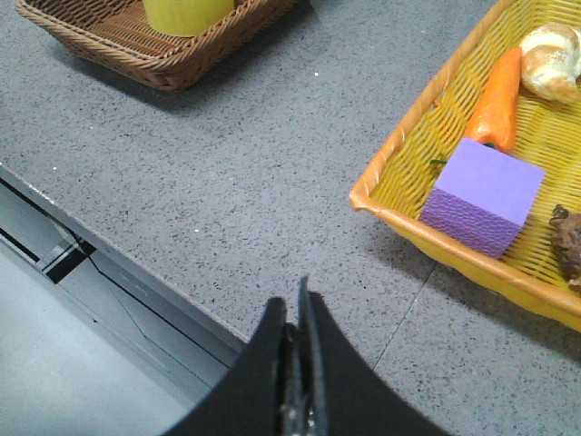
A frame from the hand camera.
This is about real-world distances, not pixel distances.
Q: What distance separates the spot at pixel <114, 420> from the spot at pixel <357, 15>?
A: Approx. 40.1 inches.
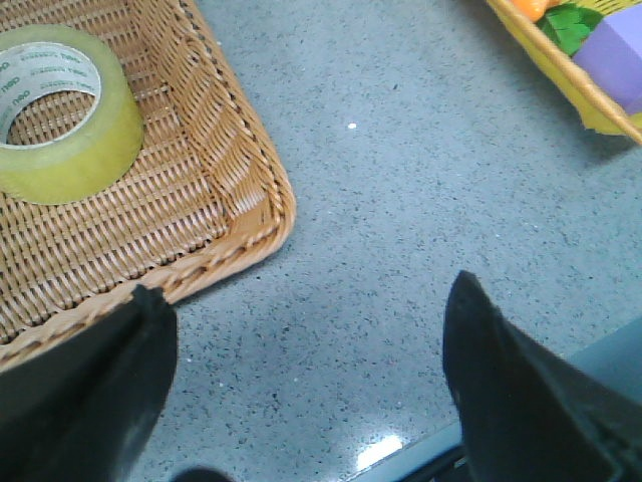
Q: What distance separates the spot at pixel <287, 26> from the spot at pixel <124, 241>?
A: Approx. 9.1 inches.
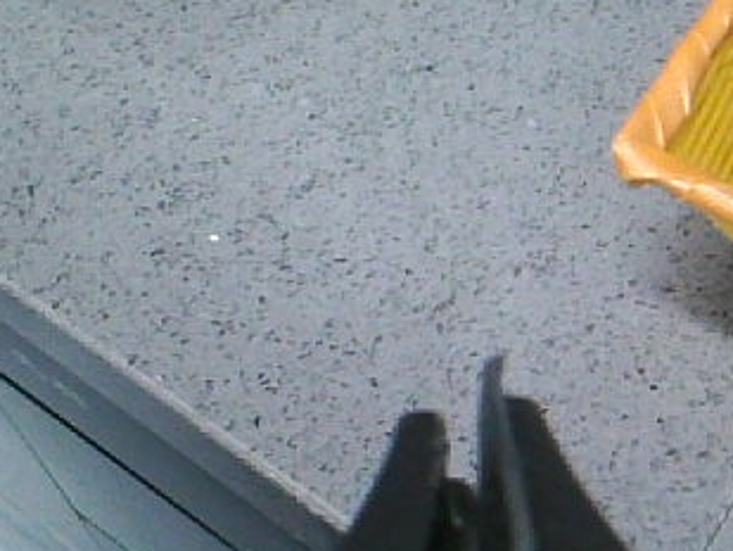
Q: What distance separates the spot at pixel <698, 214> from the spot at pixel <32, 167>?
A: Approx. 8.7 inches.
